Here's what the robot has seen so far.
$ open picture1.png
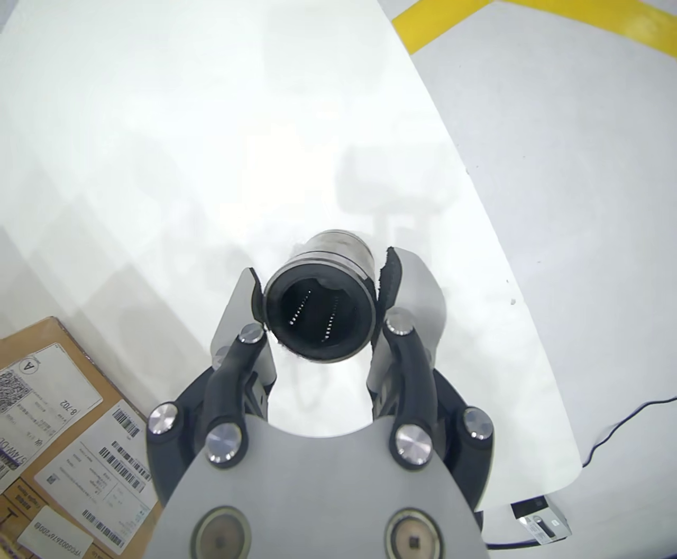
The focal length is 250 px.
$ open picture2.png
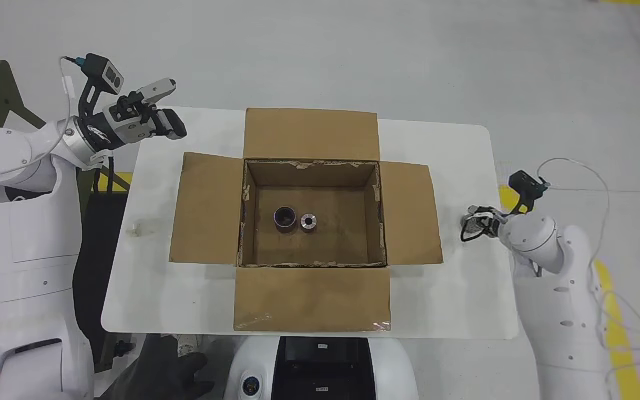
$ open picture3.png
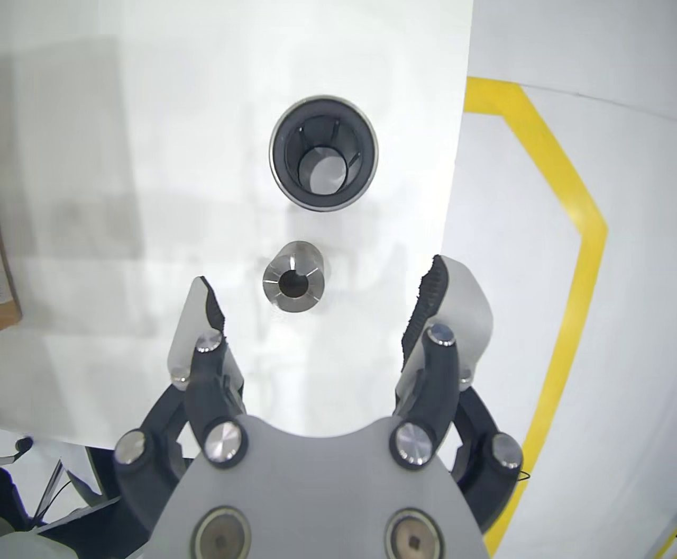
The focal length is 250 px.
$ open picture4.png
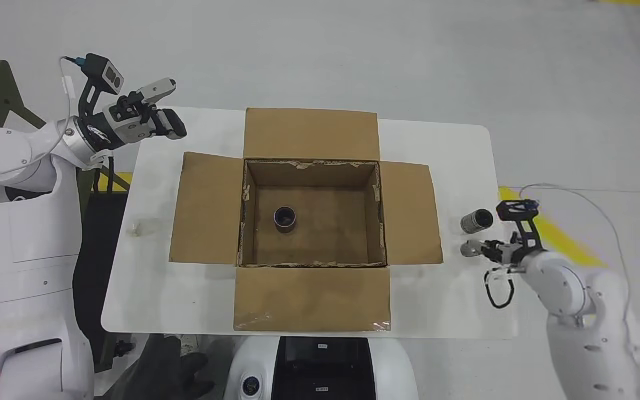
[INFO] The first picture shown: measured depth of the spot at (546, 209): 65.3 cm
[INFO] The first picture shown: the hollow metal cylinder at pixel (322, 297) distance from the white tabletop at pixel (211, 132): 12.6 cm
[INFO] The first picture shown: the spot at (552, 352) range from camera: 74.8 cm
